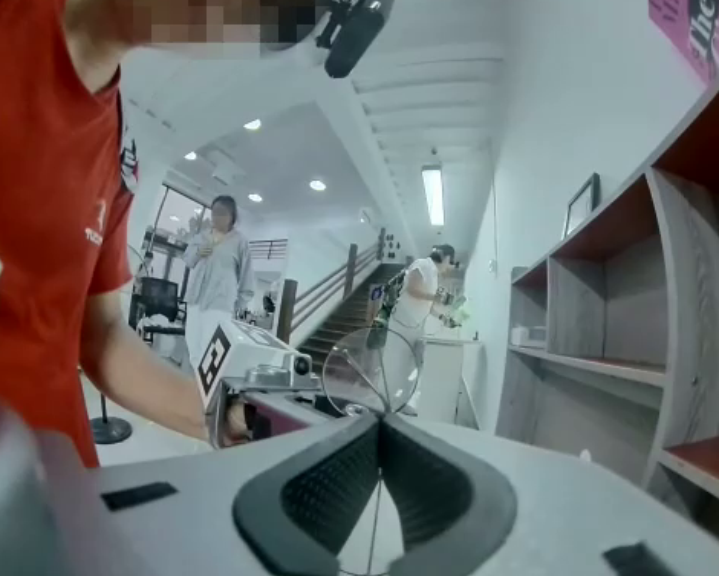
**Give me the range from the camera to the point at [430, 114]. I need it in m. Answer in a sentence.**
From the lens, the point at [430, 114] is about 1.76 metres away.

**distance camera the point at [412, 209]
I need it in m. Answer in a sentence.**
From the lens, the point at [412, 209] is about 3.43 metres away.

**What's the additional depth of the point at [176, 267] compared with the point at [438, 138]? I need it in m. Answer in a sentence.**
The depth gap between the point at [438, 138] and the farther point at [176, 267] is 1.72 metres.

**Distance of the point at [502, 140] from the lens? I need it in m. Answer in a sentence.**
Seen from the camera, the point at [502, 140] lies at a depth of 1.36 metres.

**How far is the point at [502, 140] located from the point at [273, 155]? I need it in m. Answer in a sentence.**
The vector from the point at [502, 140] to the point at [273, 155] has a length of 2.62 metres.

